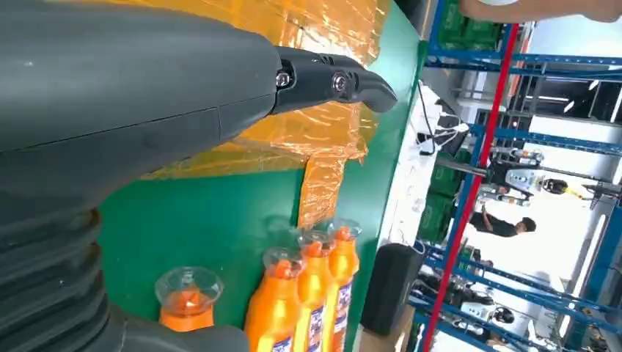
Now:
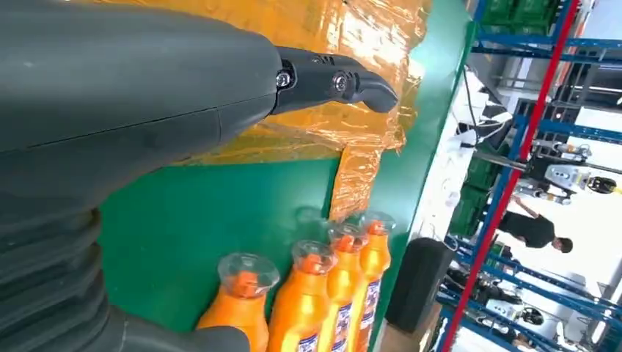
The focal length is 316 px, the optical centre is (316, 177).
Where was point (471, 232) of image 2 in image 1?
[441, 238]
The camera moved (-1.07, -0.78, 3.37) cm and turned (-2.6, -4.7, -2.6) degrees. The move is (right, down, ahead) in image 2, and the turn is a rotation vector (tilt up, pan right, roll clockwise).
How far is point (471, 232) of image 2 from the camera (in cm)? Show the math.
Same point in image 1: (441, 238)
Lens distortion: small
With the camera's turn undone = (441, 238) rotated by (2.6, 4.7, 2.6) degrees = (468, 232)
Shift in x = 468 − 471 = -3 px, too small to triangulate
Depth ≈ 254.5 cm
